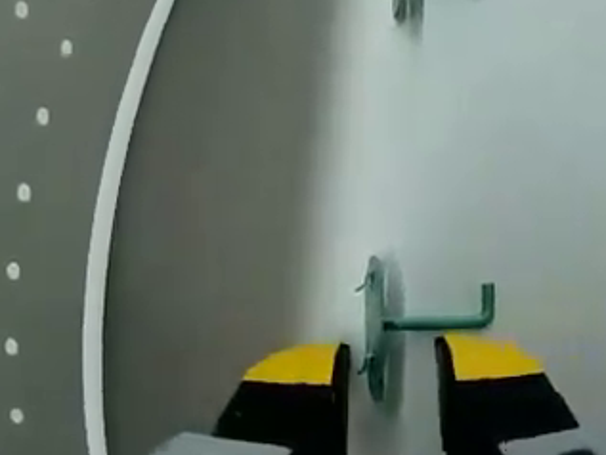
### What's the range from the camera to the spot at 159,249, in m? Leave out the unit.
0.153

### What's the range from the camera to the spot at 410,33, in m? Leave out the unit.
0.141

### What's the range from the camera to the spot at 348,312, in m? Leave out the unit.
0.134

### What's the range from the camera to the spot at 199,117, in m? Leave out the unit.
0.157

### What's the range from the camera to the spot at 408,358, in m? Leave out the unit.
0.128

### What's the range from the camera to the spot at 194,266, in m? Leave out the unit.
0.149

